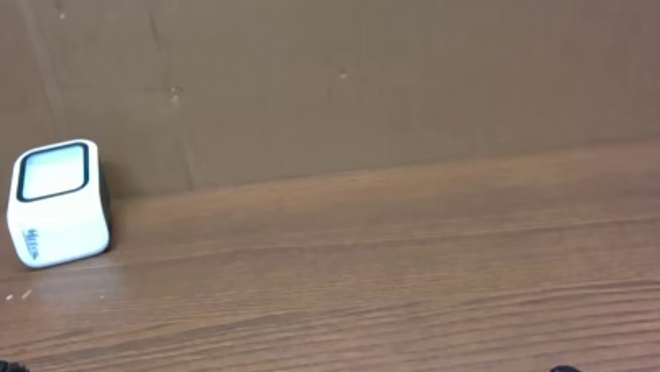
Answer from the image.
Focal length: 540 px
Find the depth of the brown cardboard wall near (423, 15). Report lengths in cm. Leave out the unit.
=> 56.8
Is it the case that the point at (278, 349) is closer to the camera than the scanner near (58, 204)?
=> yes
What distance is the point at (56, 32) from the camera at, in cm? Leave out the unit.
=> 56.5
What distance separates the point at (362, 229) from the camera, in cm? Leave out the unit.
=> 51.5
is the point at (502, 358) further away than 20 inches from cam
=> no
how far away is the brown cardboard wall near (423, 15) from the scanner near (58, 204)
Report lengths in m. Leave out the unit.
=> 0.415
